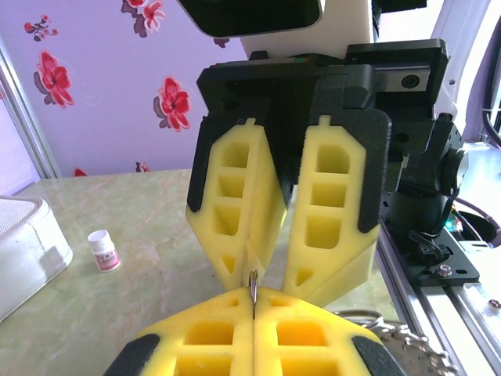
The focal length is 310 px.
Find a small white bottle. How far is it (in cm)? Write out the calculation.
Pixel: (106, 258)
Edge pixels: (95, 231), (111, 270)
Size in pixels = √((111 - 95)² + (270 - 231)²) = 42 px
Real size ≈ 5.7 cm
Depth = focal length · real size / size in pixels = 310 · 5.7 / 42 = 42.1 cm
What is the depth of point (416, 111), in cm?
12.6
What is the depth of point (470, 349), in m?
0.262
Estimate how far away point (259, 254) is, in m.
0.113
